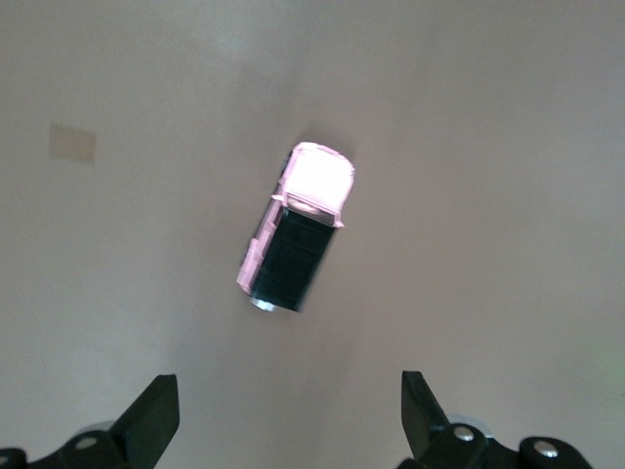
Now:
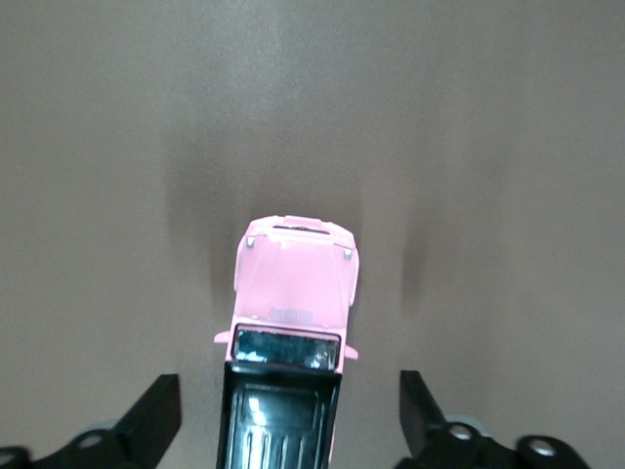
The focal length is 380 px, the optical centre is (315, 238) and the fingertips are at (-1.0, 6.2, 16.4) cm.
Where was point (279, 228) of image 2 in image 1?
[318, 149]
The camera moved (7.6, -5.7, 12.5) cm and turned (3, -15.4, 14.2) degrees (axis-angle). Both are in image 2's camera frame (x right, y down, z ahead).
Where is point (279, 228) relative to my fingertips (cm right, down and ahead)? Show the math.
Match in image 1: (318, 149)
Lens distortion: small
Without the rotation = (318, 149) rotated by (-3, 15.4, -14.2) degrees = (401, 156)
Disparity in x = 401 - 279 = 122 px
Pixels from centre = 401 - 315 = 86 px
Depth = (focal length * move right - pixels from centre * move ahead) / disparity = (380 * 7.6 - 86 * 12.5) / 122 = (2888 - 1075) / 122 = 1813 / 122 = 14.9 cm
Right of the camera = (x - centre x) * depth / focal length = (279 - 315) * 14.9 / 380 = -1.4 cm
Down from the camera = (y - centre y) * depth / focal length = (228 - 238) * 14.9 / 380 = -0.4 cm
From the fingertips = (right, down, depth) - fingertips = (-1.4, -0.4, 14.9) - (-1.0, 6.2, 16.4) = (-0.4, -6.6, -1.5) cm
Between the fingers? no
